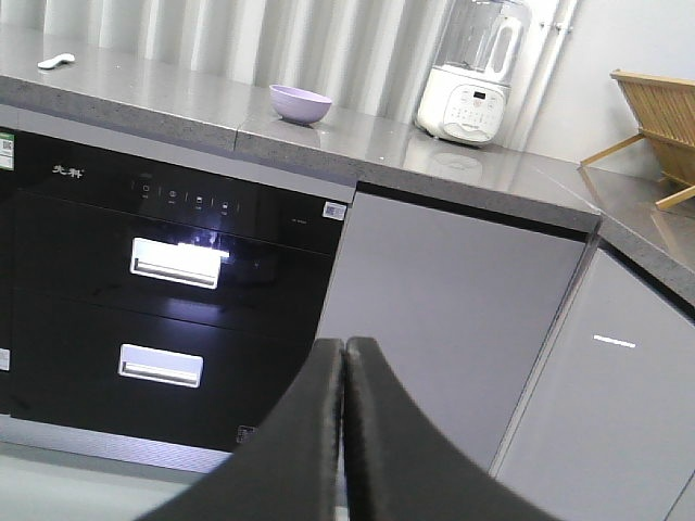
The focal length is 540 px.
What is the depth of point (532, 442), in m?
1.140
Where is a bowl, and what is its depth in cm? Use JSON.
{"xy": [298, 105], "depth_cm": 109.8}
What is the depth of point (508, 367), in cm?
117.4
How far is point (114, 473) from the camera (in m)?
1.252
